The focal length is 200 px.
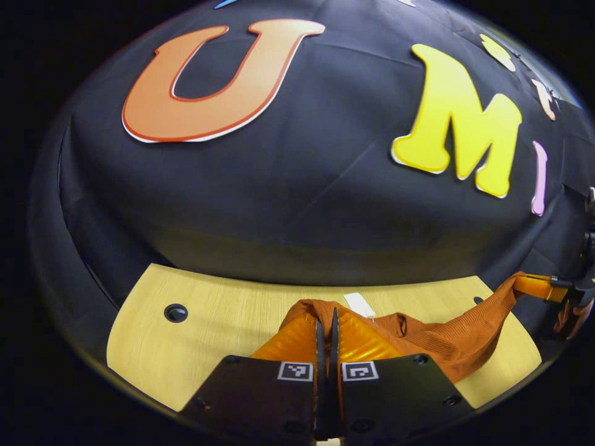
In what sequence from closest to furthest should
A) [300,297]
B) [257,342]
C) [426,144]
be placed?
[426,144] → [257,342] → [300,297]

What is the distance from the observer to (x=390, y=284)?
1.414ft

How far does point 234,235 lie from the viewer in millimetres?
299

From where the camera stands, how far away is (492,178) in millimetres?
247

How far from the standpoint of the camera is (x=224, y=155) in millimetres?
235

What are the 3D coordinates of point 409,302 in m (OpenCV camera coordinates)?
(0.267, 0.223, 0.390)

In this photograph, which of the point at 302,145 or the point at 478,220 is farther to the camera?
the point at 478,220

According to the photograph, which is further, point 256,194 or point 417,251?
point 417,251

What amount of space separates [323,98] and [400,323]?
1.560ft

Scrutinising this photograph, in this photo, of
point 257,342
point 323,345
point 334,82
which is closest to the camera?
point 323,345

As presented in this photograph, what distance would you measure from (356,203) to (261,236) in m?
0.152

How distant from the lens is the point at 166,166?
0.234 metres

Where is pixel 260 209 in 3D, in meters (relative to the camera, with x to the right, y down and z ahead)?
(-0.053, -0.022, 0.273)

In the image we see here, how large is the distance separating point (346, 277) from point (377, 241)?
0.123 meters

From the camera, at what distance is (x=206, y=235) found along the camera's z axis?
301 millimetres

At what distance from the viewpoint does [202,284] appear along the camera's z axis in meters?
0.383

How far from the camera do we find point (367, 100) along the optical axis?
20.6cm

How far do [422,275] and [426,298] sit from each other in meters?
0.076

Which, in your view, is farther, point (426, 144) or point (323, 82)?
point (426, 144)

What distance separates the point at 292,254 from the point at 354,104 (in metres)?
0.274

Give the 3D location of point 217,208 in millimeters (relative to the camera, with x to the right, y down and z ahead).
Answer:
(-116, -24, 271)

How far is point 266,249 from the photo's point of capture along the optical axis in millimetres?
319

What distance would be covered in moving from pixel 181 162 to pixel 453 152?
41.6 cm
